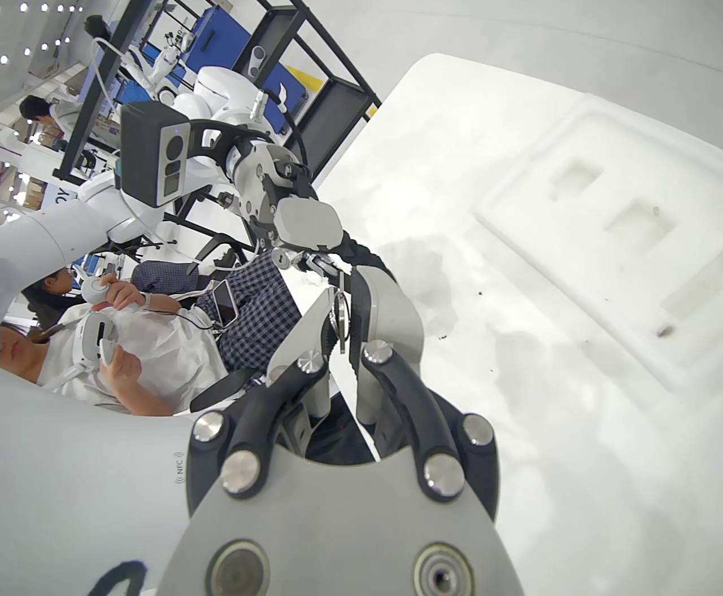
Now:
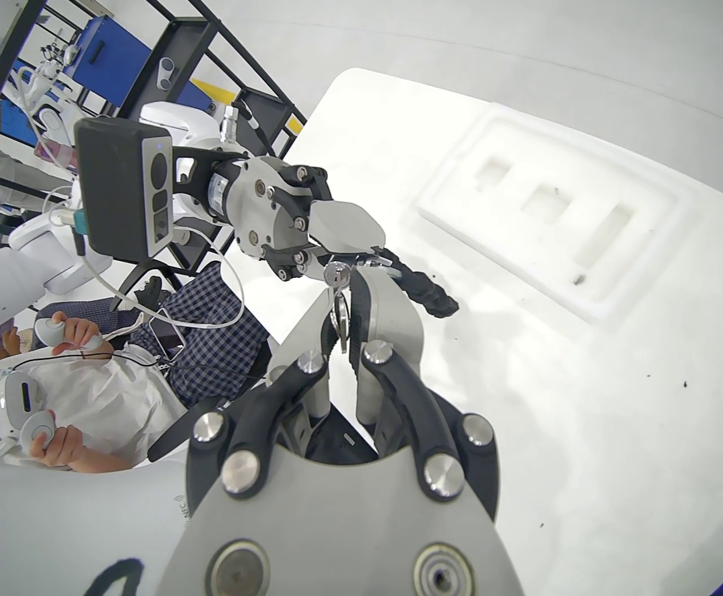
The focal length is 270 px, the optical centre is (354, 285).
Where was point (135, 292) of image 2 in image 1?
[214, 261]
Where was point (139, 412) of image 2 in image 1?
[188, 367]
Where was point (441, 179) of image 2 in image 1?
[509, 182]
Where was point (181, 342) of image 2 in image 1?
[234, 312]
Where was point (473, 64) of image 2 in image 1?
[583, 56]
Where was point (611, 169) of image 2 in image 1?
out of view
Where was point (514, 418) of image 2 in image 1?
[543, 481]
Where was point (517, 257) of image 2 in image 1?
[588, 288]
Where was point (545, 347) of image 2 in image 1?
[602, 407]
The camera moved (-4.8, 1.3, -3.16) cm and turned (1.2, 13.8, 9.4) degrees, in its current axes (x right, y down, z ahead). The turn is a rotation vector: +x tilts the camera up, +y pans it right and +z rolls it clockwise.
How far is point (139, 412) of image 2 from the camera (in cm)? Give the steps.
Match in image 1: (188, 367)
Lens distortion: too large to triangulate
Estimated depth ≈ 65.3 cm
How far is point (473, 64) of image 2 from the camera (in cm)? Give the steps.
Match in image 1: (583, 56)
Lens distortion: too large to triangulate
Estimated depth ≈ 109.9 cm
